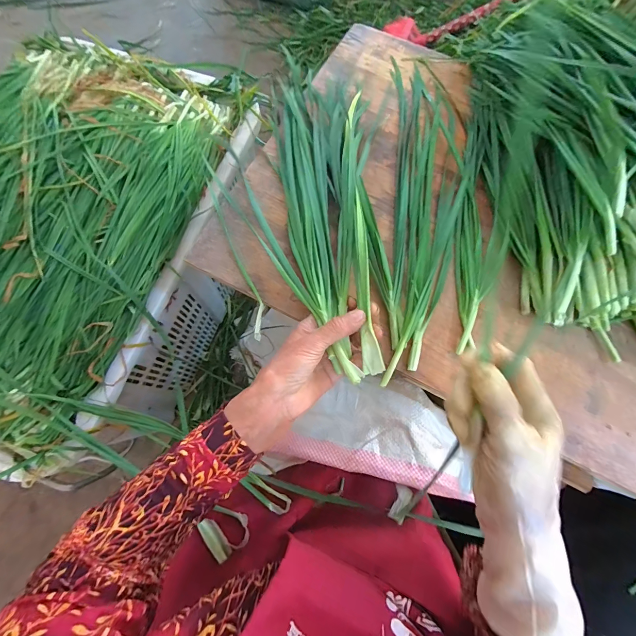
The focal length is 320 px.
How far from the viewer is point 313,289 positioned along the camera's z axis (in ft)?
1.015

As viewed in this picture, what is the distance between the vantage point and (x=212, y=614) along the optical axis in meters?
0.232

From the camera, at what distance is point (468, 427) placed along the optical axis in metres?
0.217

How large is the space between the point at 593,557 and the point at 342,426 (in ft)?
0.978

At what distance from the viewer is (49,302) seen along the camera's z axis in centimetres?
39.3

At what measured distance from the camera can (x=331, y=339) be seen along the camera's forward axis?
274 millimetres

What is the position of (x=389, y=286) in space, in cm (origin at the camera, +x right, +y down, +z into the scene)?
(7.7, -3.4, 34.3)

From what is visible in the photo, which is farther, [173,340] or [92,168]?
[173,340]

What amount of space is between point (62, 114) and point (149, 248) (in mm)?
252

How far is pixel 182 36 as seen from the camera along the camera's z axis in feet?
3.698

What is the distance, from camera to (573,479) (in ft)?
1.030

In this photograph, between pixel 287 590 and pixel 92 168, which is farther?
pixel 92 168

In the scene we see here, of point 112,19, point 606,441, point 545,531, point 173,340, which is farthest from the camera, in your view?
point 112,19

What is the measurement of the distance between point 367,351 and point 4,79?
70.5 cm

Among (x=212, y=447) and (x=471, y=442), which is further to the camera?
(x=212, y=447)

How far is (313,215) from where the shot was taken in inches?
13.47

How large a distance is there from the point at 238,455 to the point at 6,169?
1.647 ft

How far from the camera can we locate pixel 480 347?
21.3 centimetres

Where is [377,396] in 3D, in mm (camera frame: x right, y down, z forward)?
(68, 89, 363)

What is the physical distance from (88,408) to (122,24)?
5.249 ft

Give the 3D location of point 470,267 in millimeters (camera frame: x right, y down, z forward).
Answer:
(170, -57, 354)

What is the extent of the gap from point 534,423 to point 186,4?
164.1 cm

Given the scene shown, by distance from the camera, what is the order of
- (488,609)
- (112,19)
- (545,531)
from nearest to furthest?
(545,531)
(488,609)
(112,19)
